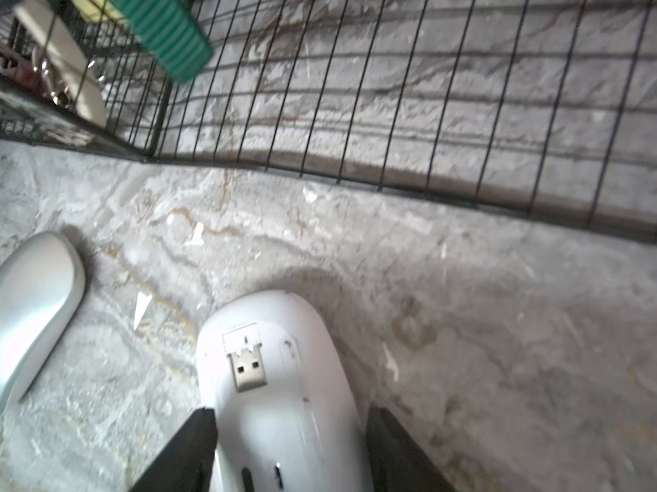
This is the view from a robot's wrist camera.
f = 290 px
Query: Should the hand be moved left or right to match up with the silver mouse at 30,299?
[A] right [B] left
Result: B
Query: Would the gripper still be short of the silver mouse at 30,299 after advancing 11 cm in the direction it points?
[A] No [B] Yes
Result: A
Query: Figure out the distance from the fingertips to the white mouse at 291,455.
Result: 0.4 in
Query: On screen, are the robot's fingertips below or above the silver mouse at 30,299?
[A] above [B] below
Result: B
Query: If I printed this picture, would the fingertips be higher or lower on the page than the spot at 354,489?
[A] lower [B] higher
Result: B
